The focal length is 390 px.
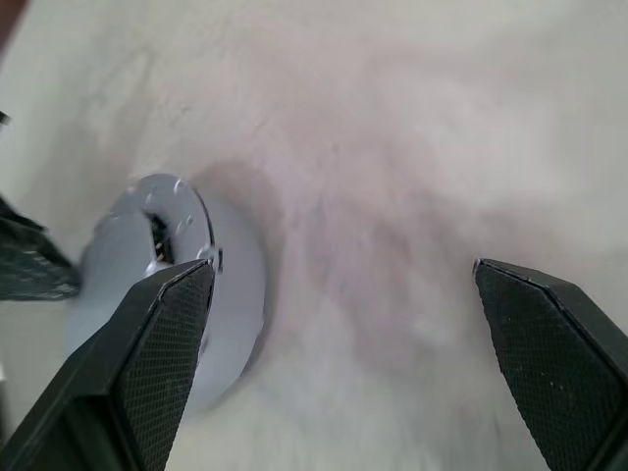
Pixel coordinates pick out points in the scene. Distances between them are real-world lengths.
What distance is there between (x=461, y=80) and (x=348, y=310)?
79 mm

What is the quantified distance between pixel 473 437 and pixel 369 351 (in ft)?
0.111

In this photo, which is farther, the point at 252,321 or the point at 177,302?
the point at 252,321

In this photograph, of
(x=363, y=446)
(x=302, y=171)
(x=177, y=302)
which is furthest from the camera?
(x=302, y=171)

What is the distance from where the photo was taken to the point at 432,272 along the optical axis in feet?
0.359

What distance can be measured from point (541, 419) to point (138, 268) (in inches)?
4.73

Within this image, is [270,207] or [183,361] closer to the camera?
[183,361]

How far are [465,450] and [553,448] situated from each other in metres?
0.027

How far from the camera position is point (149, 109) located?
9.61 inches

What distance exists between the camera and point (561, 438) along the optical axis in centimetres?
6.7

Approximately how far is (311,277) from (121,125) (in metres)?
0.201

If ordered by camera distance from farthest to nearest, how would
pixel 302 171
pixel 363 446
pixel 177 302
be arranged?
pixel 302 171 > pixel 363 446 > pixel 177 302

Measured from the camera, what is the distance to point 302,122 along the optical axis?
0.519 feet

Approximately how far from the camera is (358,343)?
117mm

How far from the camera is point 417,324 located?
108 millimetres

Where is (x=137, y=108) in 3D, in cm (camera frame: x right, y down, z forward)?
(-11.2, -8.4, 25.4)

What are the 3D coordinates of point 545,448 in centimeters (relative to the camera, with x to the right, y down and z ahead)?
(4.4, 4.0, 7.2)

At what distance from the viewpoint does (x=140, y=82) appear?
0.259 metres

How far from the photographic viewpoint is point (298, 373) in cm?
12.8

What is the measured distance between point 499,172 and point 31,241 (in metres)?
0.159

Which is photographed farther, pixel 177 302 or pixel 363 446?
pixel 363 446

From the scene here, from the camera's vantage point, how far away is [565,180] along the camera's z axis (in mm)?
97

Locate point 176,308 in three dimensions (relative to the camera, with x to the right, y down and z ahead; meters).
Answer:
(-0.026, 0.014, 0.077)
